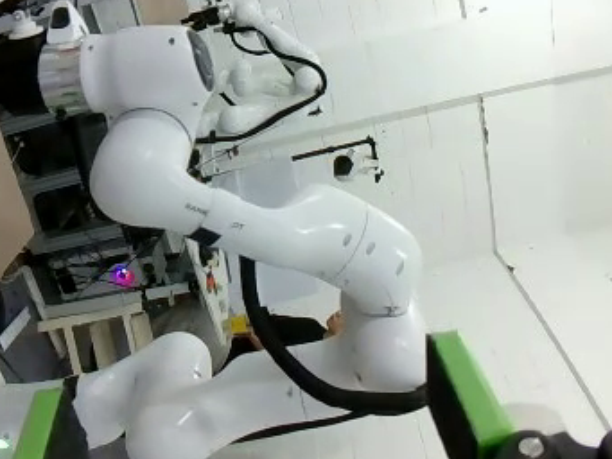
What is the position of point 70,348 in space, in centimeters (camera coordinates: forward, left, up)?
(285.3, 107.6, -56.6)

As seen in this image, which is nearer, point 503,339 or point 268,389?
point 268,389

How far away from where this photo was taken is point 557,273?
12.643 ft

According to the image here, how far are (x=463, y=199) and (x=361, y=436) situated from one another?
1.68m

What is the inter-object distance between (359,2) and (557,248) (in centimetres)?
202.5

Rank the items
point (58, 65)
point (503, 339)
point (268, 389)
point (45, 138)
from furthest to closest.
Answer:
point (503, 339) > point (45, 138) > point (268, 389) > point (58, 65)

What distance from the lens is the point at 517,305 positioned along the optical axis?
146.73 inches

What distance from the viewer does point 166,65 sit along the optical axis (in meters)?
0.63

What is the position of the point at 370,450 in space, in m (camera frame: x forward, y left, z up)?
(3.108, -0.335, -1.097)

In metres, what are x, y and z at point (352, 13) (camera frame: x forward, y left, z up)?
(3.597, -0.284, 1.231)

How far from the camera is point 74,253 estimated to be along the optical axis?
280.8 cm

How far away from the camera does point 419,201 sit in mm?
4116

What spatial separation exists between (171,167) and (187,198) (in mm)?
35

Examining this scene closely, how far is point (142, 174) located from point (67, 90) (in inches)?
4.91

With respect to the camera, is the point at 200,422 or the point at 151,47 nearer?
the point at 151,47

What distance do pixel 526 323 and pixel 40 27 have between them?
338.9 centimetres

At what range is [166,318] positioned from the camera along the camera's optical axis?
3180 mm

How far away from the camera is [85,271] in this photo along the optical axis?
2865 millimetres

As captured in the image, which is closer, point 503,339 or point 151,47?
point 151,47

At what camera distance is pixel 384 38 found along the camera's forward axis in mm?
3652

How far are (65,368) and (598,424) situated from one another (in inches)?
99.07

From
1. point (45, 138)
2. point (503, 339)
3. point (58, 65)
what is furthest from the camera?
point (503, 339)

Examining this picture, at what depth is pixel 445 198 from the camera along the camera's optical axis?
4.10 meters
